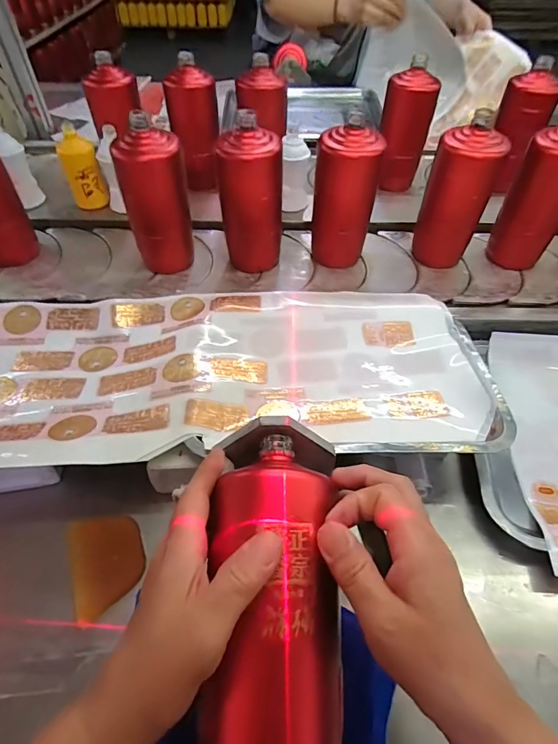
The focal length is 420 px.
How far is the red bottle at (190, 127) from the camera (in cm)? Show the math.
Opposite edges: (185, 51), (201, 191)
Physical span ≈ 24.1 cm
Apparent span = √((201 − 185)² + (191 − 51)²) = 141 px
Depth = focal length × physical span / apparent span = 420 × 24.1 / 141 = 71.8 cm
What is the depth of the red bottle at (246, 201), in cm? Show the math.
Opposite edges: (249, 110), (249, 274)
Physical span ≈ 21.9 cm
Apparent span = 274 − 110 = 164 px
Depth = focal length × physical span / apparent span = 420 × 21.9 / 164 = 56.1 cm
